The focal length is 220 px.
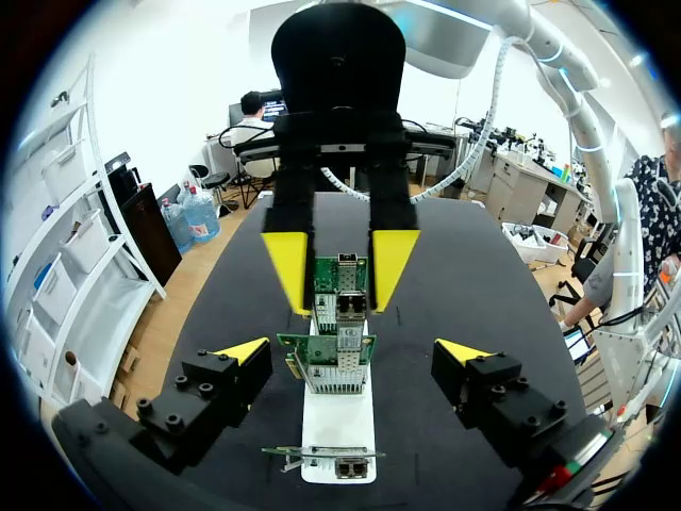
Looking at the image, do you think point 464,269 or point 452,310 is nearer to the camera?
point 452,310

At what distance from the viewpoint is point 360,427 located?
201 millimetres

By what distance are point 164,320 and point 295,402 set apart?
4.693 feet

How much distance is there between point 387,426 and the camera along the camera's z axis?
0.20 metres

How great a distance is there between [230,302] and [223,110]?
314.6 centimetres

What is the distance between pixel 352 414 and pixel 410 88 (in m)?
3.02

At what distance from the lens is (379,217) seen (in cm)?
11.3

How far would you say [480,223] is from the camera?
0.53 meters

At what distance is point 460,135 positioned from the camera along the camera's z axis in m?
1.95

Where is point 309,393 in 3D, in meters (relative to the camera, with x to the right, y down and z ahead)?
(-0.050, 0.157, 0.229)

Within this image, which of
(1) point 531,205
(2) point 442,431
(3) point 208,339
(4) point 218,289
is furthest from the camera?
(1) point 531,205

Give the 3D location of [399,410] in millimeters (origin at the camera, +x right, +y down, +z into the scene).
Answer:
(58, 179, 220)

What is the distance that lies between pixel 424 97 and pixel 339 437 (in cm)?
307.4

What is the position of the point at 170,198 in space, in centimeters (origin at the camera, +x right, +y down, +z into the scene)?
(-171.7, -59.1, 156.2)

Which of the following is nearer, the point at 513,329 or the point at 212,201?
the point at 513,329

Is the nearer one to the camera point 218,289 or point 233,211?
point 218,289

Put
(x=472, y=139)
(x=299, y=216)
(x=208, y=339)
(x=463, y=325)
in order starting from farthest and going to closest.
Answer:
(x=472, y=139) → (x=463, y=325) → (x=208, y=339) → (x=299, y=216)

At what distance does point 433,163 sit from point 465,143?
56.7 cm

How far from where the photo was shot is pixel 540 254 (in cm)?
151.6

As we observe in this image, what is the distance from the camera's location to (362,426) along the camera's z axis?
0.20 meters

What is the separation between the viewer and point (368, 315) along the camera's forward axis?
1.073ft

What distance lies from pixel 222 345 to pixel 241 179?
8.973 ft

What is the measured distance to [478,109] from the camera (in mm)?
2061
